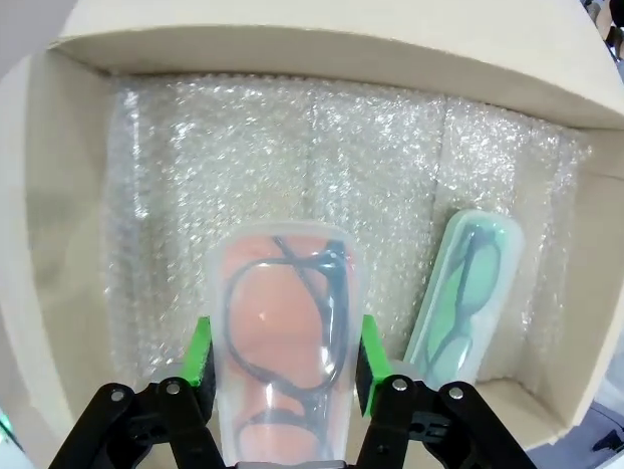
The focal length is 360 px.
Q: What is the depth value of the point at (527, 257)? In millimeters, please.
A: 262 millimeters.
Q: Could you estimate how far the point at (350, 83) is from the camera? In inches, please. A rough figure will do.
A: 8 inches.
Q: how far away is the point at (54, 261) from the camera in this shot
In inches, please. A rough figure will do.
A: 6 inches.
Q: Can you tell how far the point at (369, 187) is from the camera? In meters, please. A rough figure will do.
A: 0.24 meters.
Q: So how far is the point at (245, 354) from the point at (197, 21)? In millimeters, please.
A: 132 millimeters.
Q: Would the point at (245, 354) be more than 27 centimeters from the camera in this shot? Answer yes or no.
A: No.
